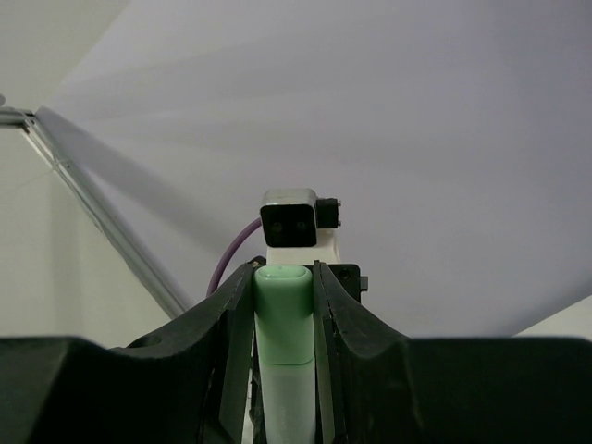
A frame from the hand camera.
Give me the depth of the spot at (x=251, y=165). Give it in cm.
66.7 cm
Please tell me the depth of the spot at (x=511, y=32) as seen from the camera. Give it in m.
0.542 m
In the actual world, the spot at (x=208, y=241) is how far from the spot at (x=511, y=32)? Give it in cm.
61.8 cm
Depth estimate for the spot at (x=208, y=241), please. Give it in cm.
72.3 cm
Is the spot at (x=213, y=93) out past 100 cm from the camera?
no
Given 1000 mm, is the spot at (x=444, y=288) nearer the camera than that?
yes
